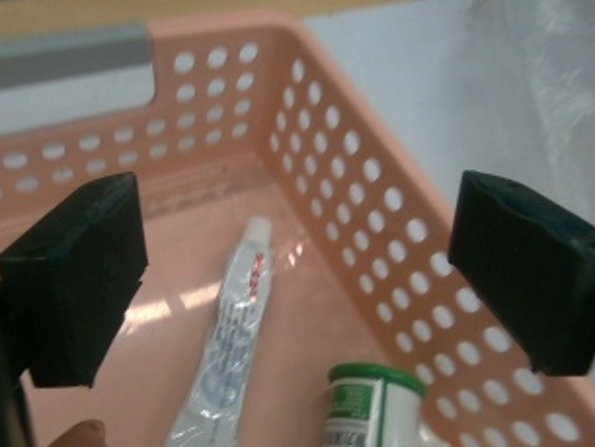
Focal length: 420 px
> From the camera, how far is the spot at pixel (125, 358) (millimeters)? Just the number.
173
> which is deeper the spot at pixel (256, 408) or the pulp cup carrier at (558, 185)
Not in the image.
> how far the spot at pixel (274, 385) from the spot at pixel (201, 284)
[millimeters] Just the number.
56
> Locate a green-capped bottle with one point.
(371, 405)
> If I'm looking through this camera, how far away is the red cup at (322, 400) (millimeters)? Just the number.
No red cup in this image.
